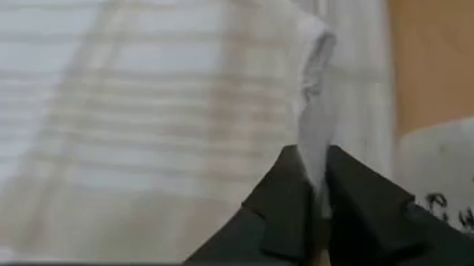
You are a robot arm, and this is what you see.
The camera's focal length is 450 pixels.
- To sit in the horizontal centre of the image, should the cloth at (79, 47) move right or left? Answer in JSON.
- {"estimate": "right"}
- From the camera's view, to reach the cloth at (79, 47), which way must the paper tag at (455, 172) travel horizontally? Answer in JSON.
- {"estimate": "left"}
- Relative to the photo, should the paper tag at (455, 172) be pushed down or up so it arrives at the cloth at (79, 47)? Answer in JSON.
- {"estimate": "up"}
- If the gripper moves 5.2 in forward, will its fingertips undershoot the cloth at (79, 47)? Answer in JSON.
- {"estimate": false}
